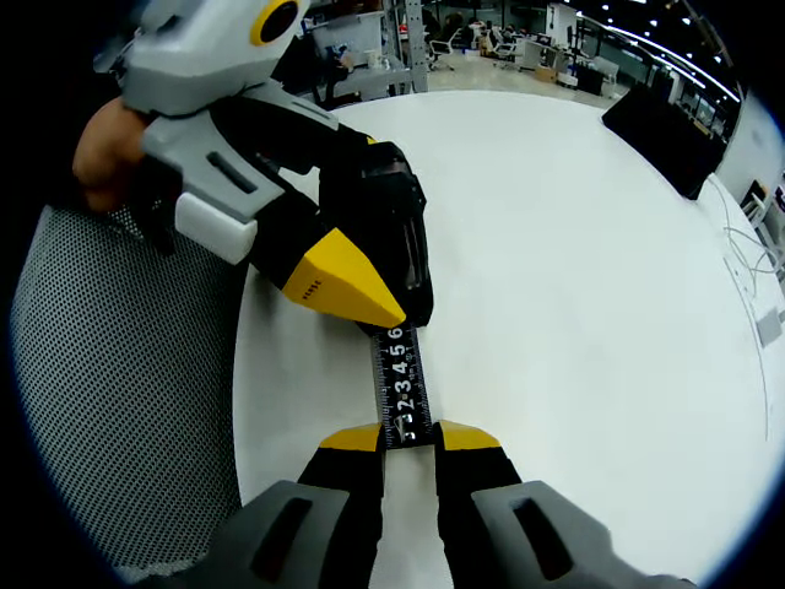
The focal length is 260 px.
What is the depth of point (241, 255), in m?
0.078
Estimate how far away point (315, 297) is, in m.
0.095
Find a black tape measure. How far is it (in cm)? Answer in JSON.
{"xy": [401, 398], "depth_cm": 11.8}
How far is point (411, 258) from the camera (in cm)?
11.1
